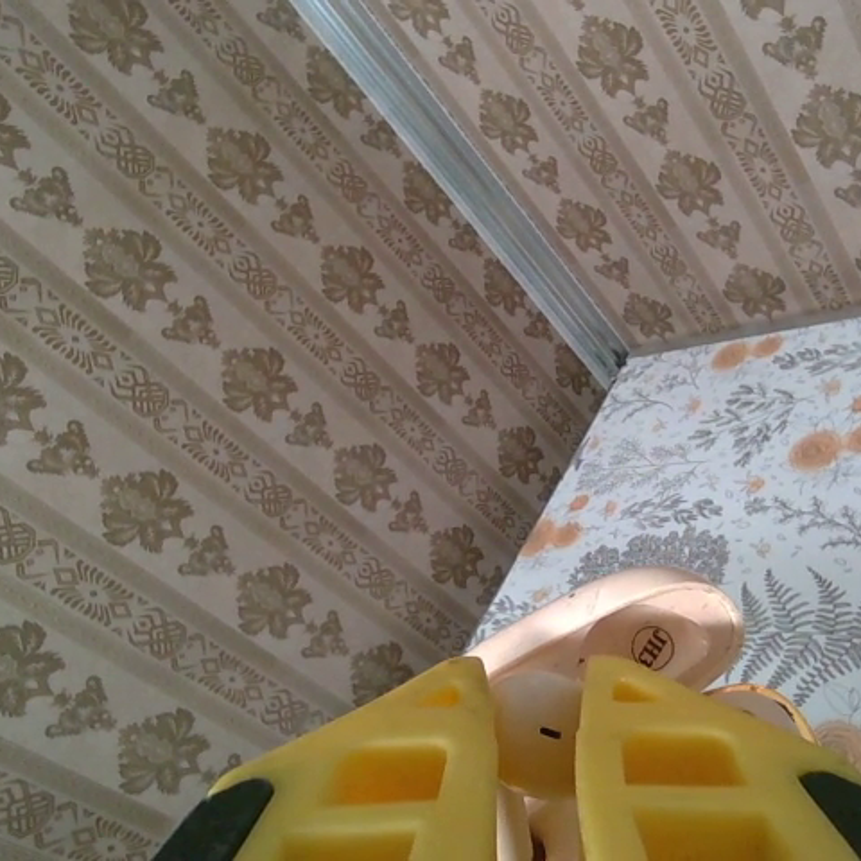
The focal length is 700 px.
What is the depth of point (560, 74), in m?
0.637
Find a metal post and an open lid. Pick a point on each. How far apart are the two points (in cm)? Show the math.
Metal post: pixel (467, 180), depth ≈ 76.1 cm
Open lid: pixel (655, 632), depth ≈ 10.5 cm
Gap across the image ≈ 31.3 cm
Depth gap = 76.1 - 10.5 = 65.6 cm
Distance = √(gap across the image² + depth gap²) = √(31.3² + 65.6²) = 72.7 cm
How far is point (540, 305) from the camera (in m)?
0.844
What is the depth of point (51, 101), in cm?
53.3
